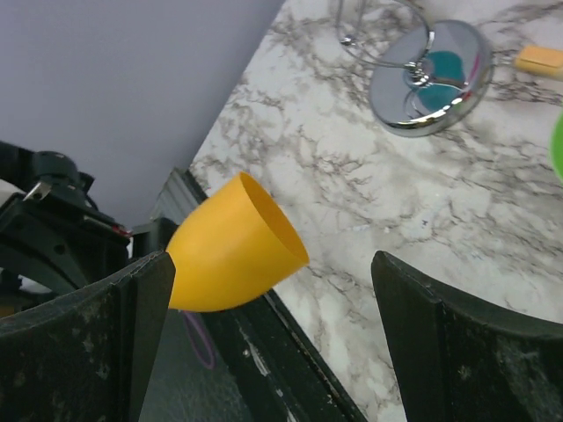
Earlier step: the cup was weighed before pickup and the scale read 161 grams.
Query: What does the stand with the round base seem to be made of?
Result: It seems to be made of shiny metal.
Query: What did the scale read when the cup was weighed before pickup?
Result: 161 grams
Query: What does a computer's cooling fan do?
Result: It moves air across the hot parts to keep them from overheating.
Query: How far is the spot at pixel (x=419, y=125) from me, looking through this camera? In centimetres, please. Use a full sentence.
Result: From where the picture was taken, the spot at pixel (x=419, y=125) is about 40.5 centimetres away.
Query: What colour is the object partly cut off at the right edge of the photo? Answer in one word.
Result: Green
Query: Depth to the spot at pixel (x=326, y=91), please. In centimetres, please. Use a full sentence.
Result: The range from the camera to the spot at pixel (x=326, y=91) is 54.5 centimetres.
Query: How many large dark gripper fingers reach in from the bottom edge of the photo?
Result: Two fingers
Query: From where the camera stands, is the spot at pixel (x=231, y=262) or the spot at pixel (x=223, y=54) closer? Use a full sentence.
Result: Between the spot at pixel (x=223, y=54) and the spot at pixel (x=231, y=262), the nearer to the camera turns out to be the spot at pixel (x=231, y=262).
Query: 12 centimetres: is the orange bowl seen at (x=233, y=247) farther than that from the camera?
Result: Yes.
